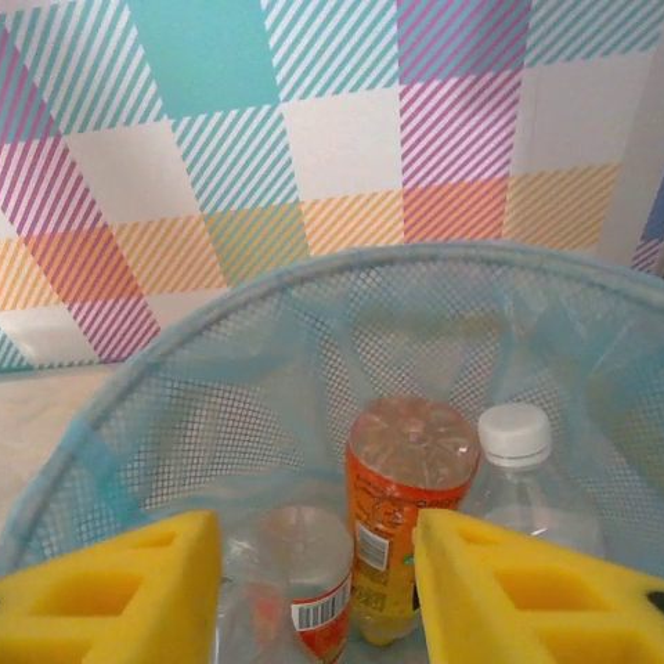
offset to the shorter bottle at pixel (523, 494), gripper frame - 96 mm right; 102 mm down; 122 mm forward
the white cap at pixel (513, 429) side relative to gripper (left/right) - right
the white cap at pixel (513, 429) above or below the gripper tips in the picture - above
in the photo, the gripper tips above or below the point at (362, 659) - above
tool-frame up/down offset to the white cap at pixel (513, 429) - 74 mm down
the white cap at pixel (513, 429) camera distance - 244 mm
